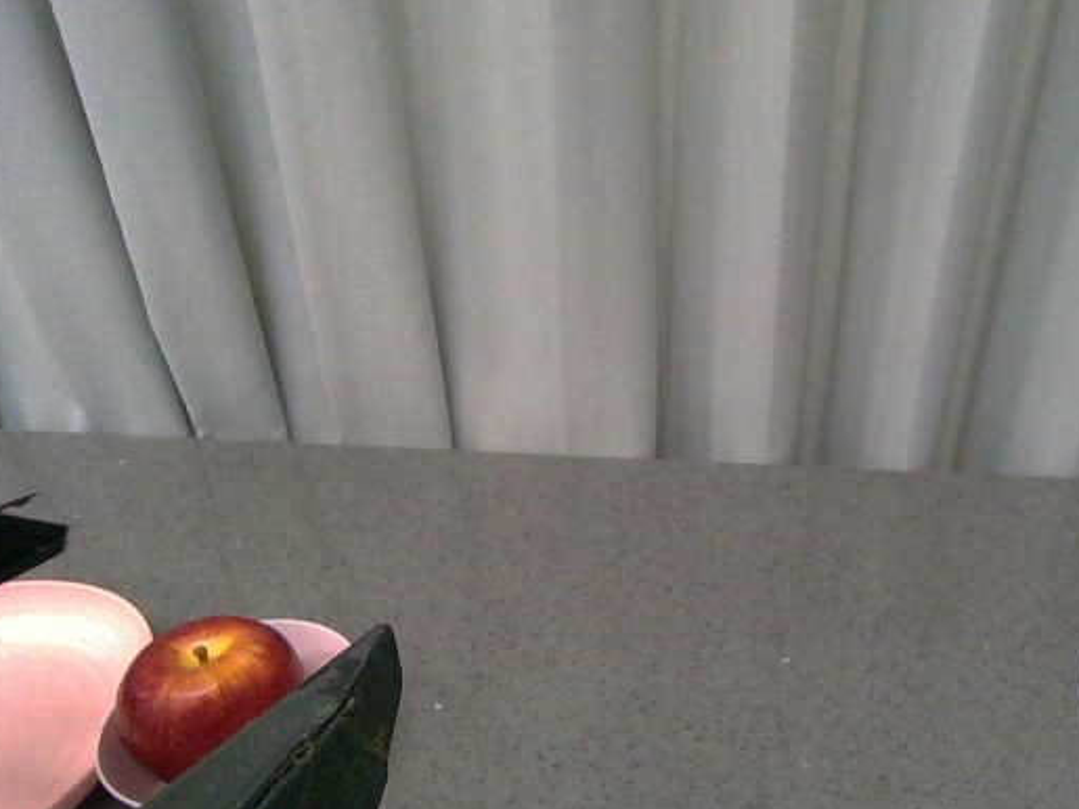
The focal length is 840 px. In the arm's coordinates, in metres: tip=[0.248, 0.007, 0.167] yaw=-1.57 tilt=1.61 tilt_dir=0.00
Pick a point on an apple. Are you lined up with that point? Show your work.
Apple: pixel (202, 680)
Going straight down, the gripper lands: below the image
Offset right in the image ≈ -0.220 m
Offset up in the image ≈ 0.209 m
Image right, in the arm's axes = (cos(yaw), sin(yaw)) = (cos(-1.57), sin(-1.57)) = (0.001, -1.000)
Image up, in the arm's axes = (-sin(yaw), cos(yaw)) = (1.000, 0.001)
Move = offset right * image right + offset up * image up = -0.220 * (0.001, -1.000) + 0.209 * (1.000, 0.001) = (0.209, 0.220) m
Goal = tip + move = (0.248, 0.007) + (0.209, 0.220) = (0.457, 0.227) m
Distance to move = sqrt(0.209^2 + 0.220^2) = 0.303 m
Lined up (within 0.02 m)? 0.303 >= 0.02, so no
